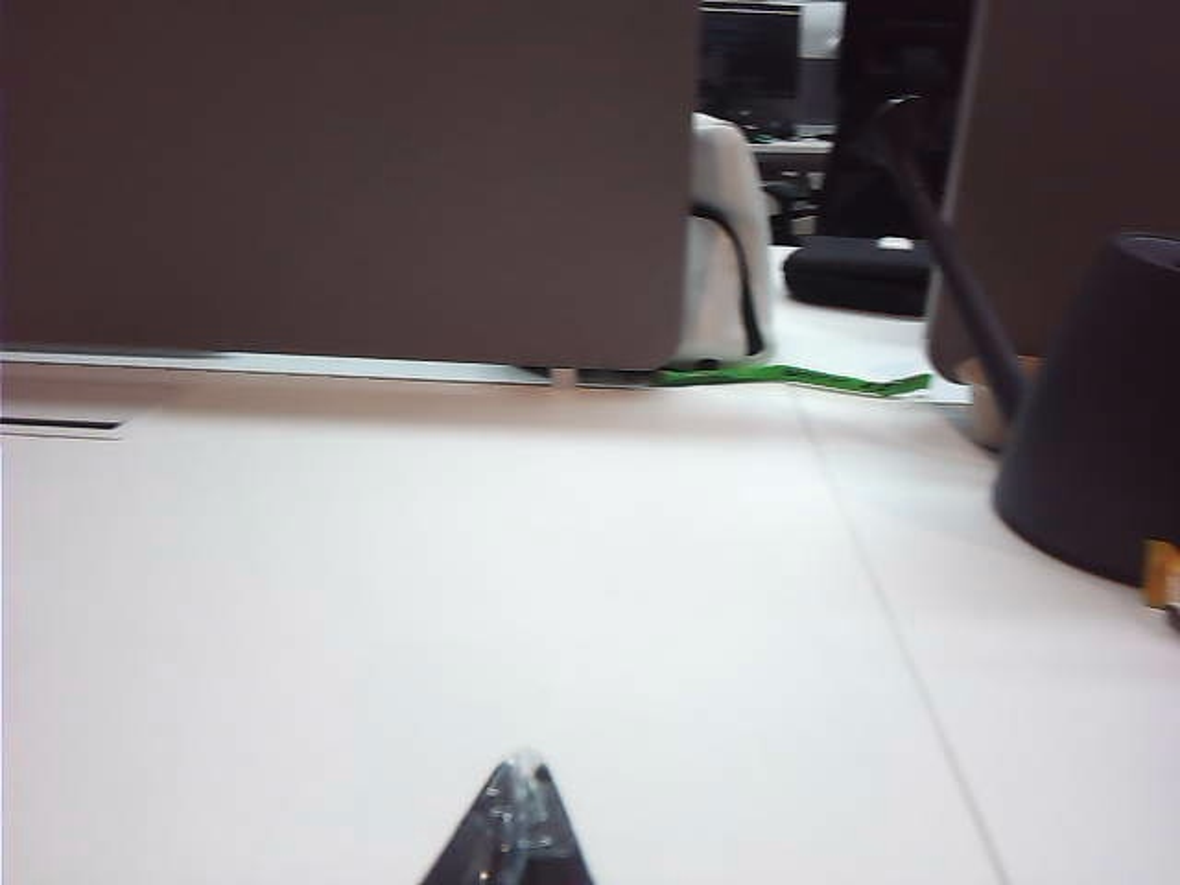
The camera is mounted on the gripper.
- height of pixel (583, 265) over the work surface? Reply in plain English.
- Measured up from the work surface, pixel (583, 265) is at 4.3 inches.
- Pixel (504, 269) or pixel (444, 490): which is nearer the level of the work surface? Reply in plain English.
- Of pixel (504, 269) and pixel (444, 490), pixel (444, 490) is lower.
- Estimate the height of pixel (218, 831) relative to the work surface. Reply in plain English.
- Measured up from the work surface, pixel (218, 831) is at 0.0 inches.
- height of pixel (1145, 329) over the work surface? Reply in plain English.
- Relative to the work surface, the height of pixel (1145, 329) is 5.3 inches.
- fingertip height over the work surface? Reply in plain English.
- The tool tip's height over the work surface is 6.9 inches.
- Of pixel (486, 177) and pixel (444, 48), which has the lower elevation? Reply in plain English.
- The one that's lower is pixel (486, 177).
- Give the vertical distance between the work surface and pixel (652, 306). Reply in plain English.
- Measured up from the work surface, pixel (652, 306) is at 3.0 inches.
